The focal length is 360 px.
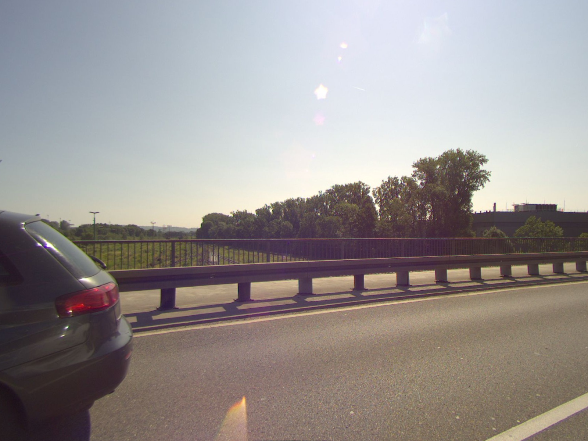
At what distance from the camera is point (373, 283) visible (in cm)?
800

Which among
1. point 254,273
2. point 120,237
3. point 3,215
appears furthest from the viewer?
point 254,273

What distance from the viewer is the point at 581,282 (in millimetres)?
9543

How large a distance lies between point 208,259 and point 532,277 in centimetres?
1016

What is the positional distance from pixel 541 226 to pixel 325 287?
87061 mm

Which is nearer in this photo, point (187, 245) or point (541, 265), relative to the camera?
point (187, 245)

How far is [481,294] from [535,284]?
248cm

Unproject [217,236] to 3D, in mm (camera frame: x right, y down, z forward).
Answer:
(-1923, 391, 8999)

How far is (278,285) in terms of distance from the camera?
304 inches

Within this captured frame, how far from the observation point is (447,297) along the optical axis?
7.28 meters

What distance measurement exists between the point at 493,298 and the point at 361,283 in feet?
8.55

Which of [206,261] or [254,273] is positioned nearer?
[206,261]

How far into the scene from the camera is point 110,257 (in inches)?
90.9

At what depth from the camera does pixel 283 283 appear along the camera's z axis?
26.3 feet

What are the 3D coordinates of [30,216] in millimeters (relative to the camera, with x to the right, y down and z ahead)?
(-1613, -23, 2209)

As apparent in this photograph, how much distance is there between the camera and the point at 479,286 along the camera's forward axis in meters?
8.43

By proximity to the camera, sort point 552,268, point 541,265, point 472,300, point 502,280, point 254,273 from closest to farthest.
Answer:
point 254,273, point 472,300, point 502,280, point 552,268, point 541,265

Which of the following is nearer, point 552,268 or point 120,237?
point 120,237

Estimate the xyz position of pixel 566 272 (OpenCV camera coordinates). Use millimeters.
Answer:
(8234, 1517, 10967)

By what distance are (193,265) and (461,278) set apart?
8296 millimetres

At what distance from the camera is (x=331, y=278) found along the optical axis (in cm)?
893

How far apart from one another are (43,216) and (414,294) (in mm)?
6692

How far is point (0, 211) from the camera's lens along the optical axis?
7.09ft
